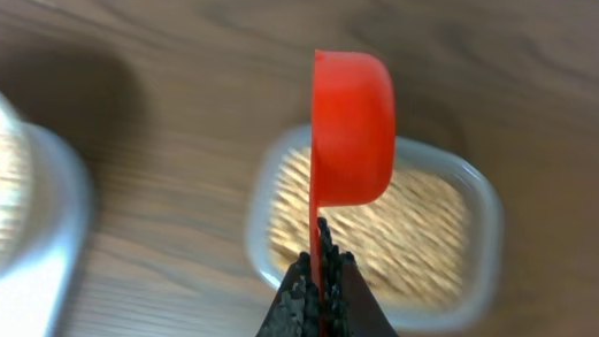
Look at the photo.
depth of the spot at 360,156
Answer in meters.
It's about 0.109 m away.

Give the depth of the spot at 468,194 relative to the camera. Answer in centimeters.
26.1 cm from the camera.

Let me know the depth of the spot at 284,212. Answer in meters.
Roughly 0.258 m from the viewpoint.

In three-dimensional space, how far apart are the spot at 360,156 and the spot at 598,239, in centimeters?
33.9 cm

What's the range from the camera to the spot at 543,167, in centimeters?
33.5 cm, roughly.

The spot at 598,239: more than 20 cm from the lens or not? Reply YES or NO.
YES.

